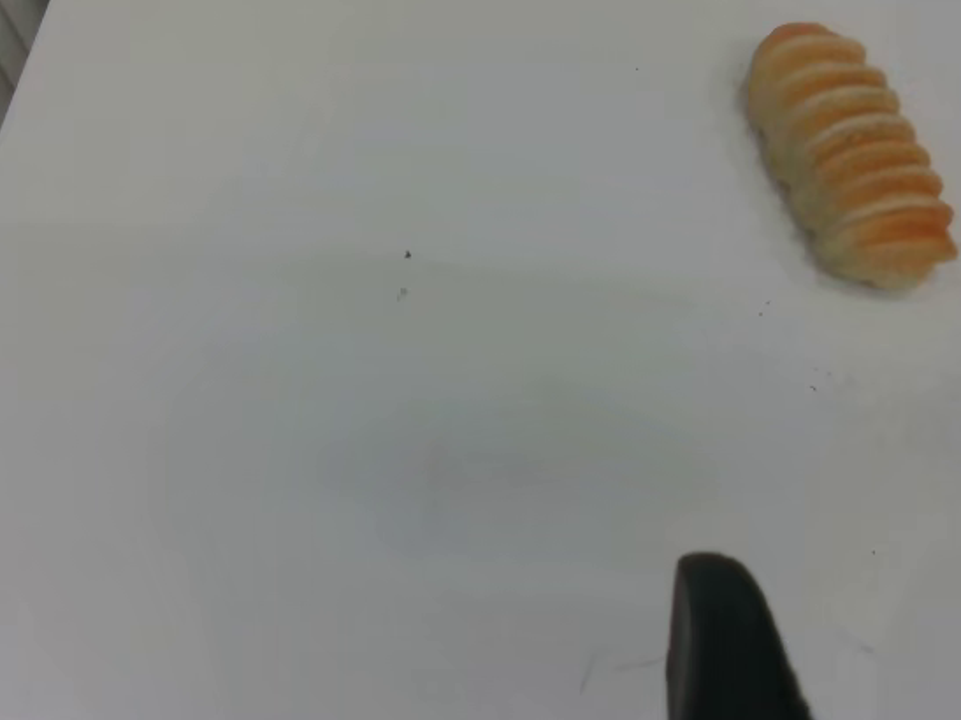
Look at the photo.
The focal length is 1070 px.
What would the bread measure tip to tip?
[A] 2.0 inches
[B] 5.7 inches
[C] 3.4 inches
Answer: B
